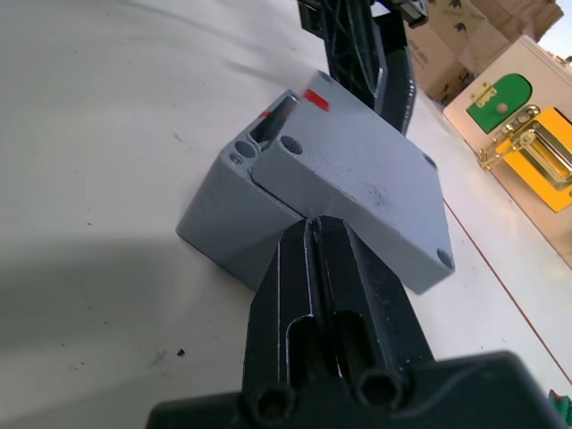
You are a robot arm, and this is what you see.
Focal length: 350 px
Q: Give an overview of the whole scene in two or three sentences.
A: A grey box with a misaligned lid sits on a white, slightly speckled surface, between a black gripper in the foreground and another black mechanism behind it. To the right is a light-coloured board with green and yellow panels and metal latch hardware. Brown cardboard is visible in the background.
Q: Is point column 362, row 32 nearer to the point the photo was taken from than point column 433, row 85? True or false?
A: True
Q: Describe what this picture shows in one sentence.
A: A black gripper is at a grey box with a loose, crooked lid on a white surface, with another black gripper-like device behind it.
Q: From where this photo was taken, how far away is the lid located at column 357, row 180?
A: About 10.6 centimeters
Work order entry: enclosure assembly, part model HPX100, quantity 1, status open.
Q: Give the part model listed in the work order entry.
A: HPX100
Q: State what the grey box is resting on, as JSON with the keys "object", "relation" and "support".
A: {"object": "grey box", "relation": "on", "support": "white surface"}
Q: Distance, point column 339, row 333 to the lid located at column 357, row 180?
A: About 5.6 centimeters
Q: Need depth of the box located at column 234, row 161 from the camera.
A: About 10.2 centimeters
